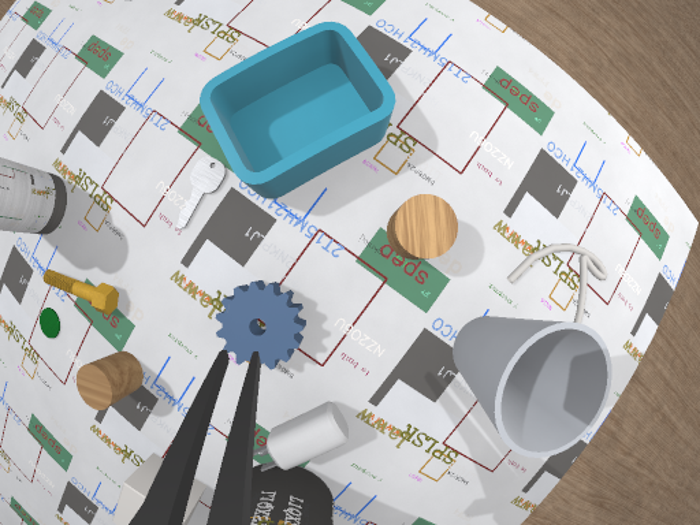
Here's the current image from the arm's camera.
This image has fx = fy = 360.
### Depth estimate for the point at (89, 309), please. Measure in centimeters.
22.6

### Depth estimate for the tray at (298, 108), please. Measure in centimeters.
22.6

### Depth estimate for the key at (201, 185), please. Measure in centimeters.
22.5

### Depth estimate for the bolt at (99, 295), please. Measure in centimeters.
20.8

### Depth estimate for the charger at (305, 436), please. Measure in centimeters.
19.7

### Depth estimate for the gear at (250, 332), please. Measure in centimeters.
20.7

